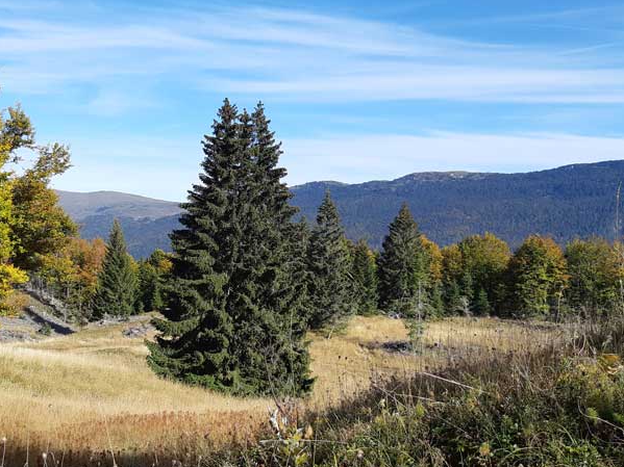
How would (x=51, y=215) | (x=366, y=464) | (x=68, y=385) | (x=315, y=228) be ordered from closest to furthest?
1. (x=366, y=464)
2. (x=68, y=385)
3. (x=51, y=215)
4. (x=315, y=228)

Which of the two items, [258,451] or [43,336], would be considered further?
[43,336]

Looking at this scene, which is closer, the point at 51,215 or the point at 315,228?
the point at 51,215

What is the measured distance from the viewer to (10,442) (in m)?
7.41

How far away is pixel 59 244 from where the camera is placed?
2042 centimetres

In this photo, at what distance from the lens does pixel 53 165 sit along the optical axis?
19804 mm

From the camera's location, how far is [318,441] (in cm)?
342

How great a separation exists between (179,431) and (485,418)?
18.5 ft

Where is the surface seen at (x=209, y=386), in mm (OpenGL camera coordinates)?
(-4044, -6023, -20566)

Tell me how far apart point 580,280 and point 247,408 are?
39.2m

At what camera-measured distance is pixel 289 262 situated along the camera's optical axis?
80.6 feet

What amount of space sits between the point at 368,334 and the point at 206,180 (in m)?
29.3

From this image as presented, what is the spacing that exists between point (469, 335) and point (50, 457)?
5.62 meters

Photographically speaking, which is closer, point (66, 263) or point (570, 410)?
point (570, 410)

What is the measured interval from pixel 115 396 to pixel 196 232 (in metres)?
7.85

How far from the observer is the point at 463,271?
78899mm

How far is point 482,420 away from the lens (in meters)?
3.52

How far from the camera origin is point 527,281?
63744 millimetres

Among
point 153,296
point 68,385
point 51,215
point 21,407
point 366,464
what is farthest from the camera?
point 153,296

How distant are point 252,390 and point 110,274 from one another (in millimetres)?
50424

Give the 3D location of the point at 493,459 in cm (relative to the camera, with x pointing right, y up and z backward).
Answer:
(108, -136, -326)

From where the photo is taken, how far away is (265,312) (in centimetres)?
2130

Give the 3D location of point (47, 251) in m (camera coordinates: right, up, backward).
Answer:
(-10.37, -0.69, -20.23)
